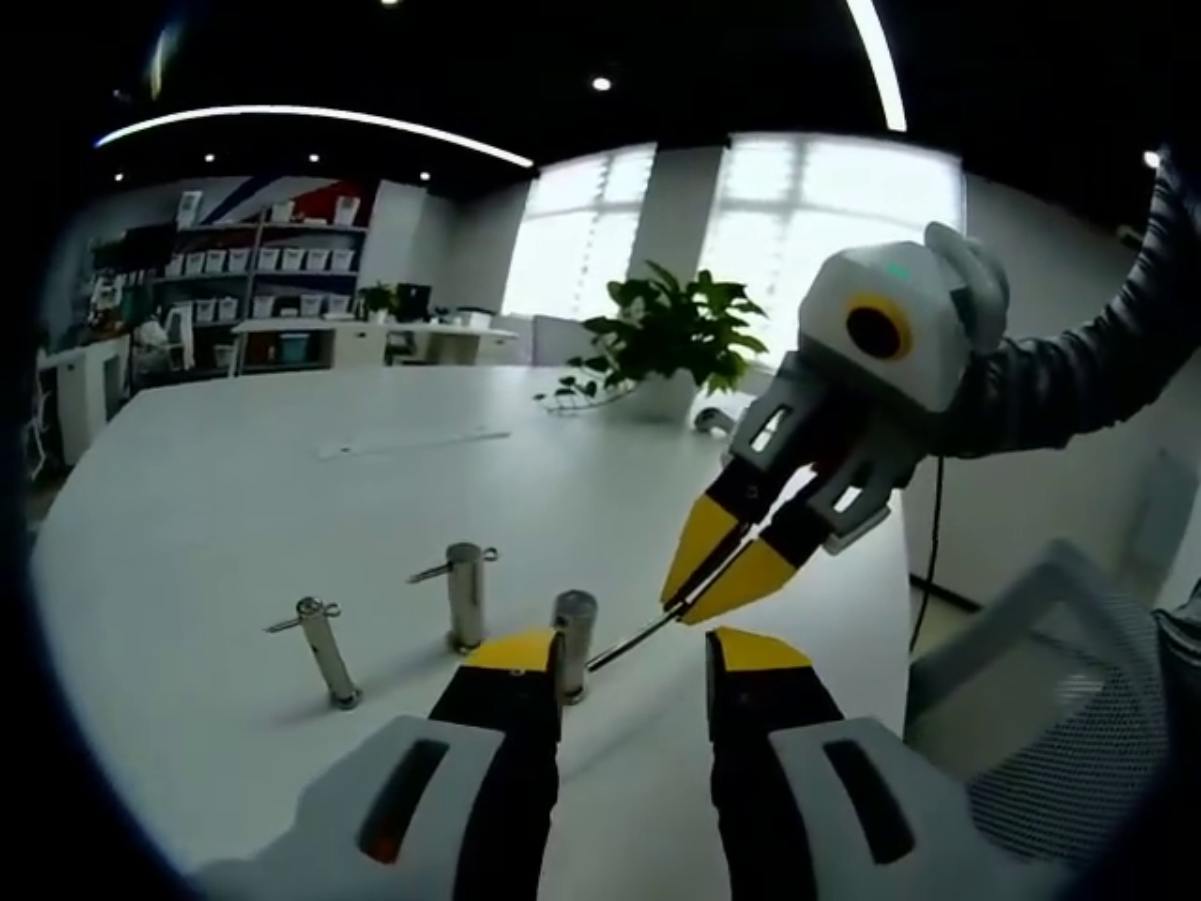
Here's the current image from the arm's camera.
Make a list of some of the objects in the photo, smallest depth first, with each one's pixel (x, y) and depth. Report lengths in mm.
green potted plant: [667, 338]; 817 mm
green potted plant: [378, 301]; 2569 mm
white storage bin: [316, 258]; 3123 mm
white storage bin: [310, 305]; 3274 mm
white desk: [447, 344]; 3346 mm
white storage bin: [340, 259]; 3404 mm

